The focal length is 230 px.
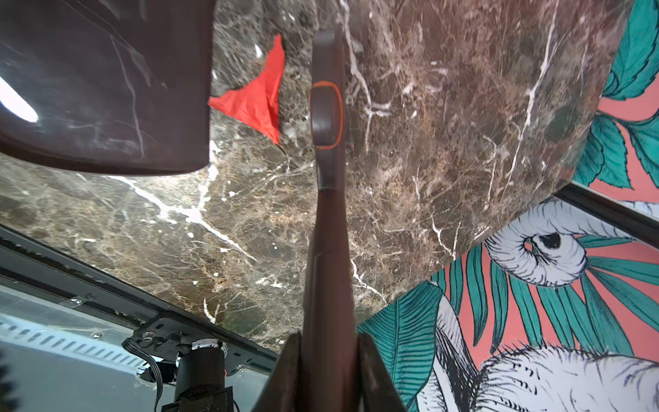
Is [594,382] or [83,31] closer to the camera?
[83,31]

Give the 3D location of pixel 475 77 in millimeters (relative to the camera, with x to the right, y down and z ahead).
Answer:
(178, -154, 277)

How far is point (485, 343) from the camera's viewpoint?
46.0cm

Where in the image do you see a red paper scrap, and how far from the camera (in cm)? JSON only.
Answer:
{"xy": [260, 100], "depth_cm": 21.1}

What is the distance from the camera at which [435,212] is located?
393 mm

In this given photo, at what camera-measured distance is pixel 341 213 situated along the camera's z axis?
118 millimetres

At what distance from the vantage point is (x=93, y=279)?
251mm

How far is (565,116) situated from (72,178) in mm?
636

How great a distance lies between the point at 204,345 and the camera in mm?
340

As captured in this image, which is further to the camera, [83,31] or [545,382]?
[545,382]

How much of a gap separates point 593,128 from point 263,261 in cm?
65.2

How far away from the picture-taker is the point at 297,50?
0.201 metres

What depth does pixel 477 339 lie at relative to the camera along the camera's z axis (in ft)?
1.538

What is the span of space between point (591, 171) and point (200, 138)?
737 millimetres

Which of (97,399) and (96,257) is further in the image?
(97,399)

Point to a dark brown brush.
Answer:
(326, 149)

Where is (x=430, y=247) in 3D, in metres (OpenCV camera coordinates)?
(0.200, 0.059, 0.446)

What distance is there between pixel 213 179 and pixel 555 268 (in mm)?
658

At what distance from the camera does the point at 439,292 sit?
55.3cm
